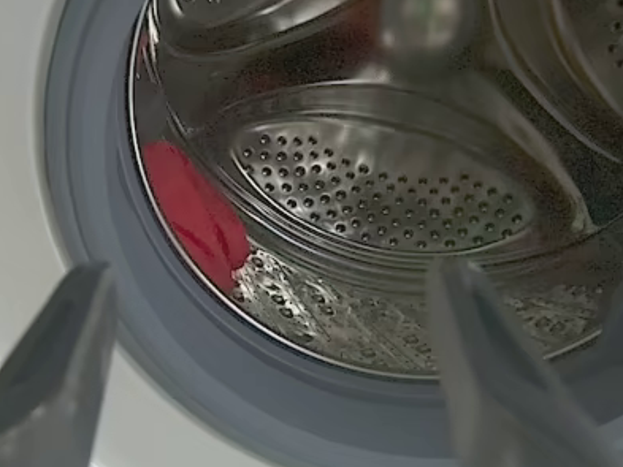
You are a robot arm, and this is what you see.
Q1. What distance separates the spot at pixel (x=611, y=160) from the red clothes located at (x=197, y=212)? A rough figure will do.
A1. 397 millimeters

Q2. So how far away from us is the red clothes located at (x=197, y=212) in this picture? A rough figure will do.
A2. 519 millimeters

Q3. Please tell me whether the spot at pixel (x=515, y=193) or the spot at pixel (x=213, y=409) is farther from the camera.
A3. the spot at pixel (x=515, y=193)

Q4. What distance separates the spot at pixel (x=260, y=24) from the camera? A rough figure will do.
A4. 707 millimeters

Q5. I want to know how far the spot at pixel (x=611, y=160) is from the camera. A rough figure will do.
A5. 709 millimeters

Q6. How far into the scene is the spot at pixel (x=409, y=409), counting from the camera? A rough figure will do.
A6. 437 millimeters

